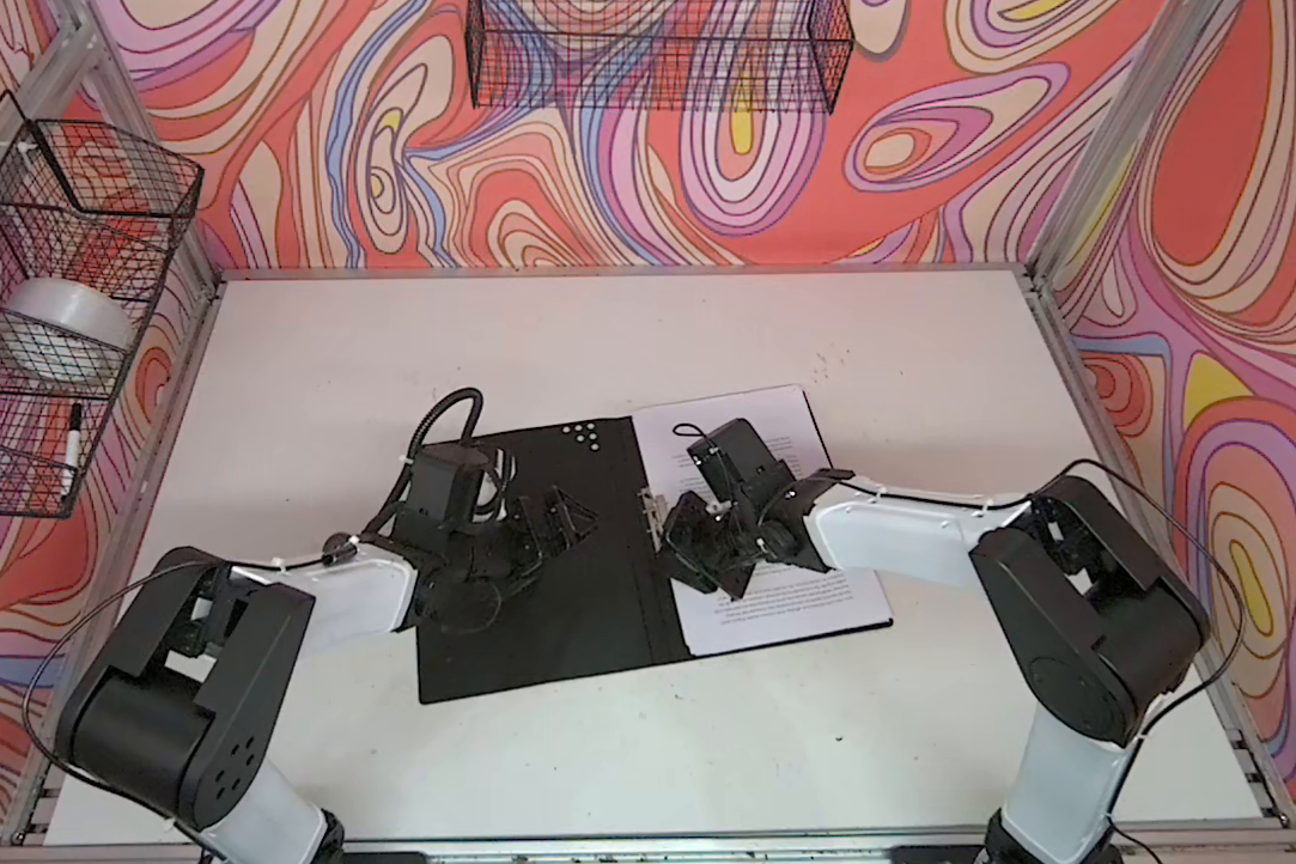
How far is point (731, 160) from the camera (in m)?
1.155
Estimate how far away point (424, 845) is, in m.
0.777
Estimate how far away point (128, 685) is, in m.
0.470
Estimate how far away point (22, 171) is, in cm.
81.8
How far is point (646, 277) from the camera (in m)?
1.267
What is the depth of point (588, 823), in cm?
79.7
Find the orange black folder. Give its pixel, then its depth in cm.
(610, 604), 91.6 cm
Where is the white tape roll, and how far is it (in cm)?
(61, 333), 70.9 cm
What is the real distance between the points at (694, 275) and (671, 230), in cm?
7.8
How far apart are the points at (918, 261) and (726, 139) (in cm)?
37.4
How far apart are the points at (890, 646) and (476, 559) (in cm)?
44.3
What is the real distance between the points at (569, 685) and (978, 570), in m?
0.481
